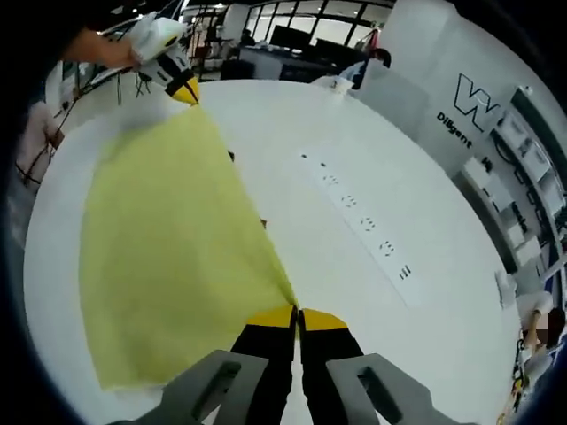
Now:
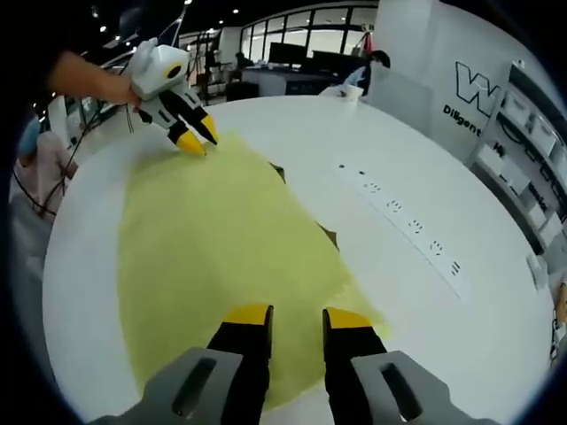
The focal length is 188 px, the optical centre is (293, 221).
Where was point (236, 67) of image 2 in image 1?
[238, 45]
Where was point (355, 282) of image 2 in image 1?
[288, 268]
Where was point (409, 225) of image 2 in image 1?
[361, 222]
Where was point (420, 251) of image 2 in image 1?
[367, 249]
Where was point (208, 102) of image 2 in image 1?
[202, 75]
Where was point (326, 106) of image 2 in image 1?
[311, 95]
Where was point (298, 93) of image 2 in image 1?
[290, 79]
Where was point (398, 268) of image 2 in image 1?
[337, 262]
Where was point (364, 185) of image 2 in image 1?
[323, 177]
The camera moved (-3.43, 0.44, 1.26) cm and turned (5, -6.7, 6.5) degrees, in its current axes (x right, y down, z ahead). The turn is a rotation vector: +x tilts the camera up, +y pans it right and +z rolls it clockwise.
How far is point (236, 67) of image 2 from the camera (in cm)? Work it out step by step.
Same point in image 1: (238, 45)
Lens distortion: too large to triangulate
Estimated depth ≈ 316.7 cm
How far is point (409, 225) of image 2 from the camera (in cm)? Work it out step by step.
Same point in image 1: (361, 222)
Lens distortion: too large to triangulate
Estimated depth ≈ 21.2 cm
